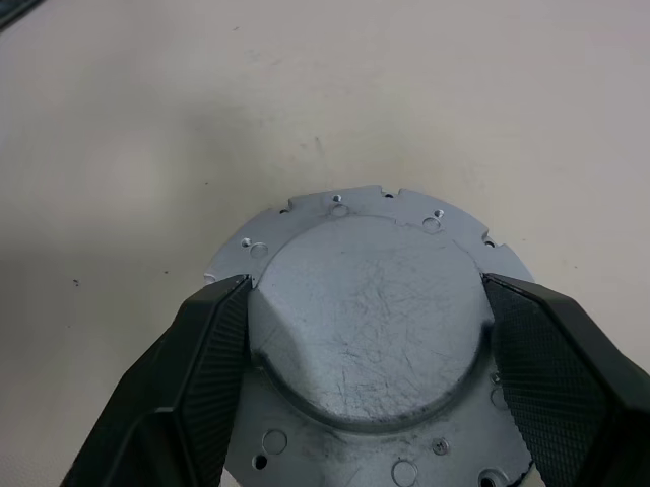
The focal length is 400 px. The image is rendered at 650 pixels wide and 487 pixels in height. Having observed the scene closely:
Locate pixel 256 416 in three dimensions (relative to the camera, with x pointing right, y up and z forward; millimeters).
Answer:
(-14, -37, 85)

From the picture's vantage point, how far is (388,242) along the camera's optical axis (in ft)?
0.34

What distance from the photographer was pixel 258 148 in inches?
7.15

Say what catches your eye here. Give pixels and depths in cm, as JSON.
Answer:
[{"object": "lid", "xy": [371, 325], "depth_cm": 9.0}]

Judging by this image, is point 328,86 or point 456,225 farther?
point 328,86

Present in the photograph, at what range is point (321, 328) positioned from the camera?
0.298 feet

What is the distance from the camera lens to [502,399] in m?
0.09

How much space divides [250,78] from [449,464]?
194mm

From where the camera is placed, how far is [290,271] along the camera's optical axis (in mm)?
99

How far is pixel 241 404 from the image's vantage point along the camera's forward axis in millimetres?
87

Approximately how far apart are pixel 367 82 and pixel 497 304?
148 millimetres

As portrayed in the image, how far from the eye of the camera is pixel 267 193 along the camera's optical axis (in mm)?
167

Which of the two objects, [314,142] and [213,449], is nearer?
[213,449]

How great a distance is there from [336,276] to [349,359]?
2.0cm

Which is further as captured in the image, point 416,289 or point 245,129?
point 245,129

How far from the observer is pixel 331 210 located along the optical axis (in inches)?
4.57

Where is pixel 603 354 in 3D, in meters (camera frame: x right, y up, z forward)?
(0.045, -0.018, 0.062)
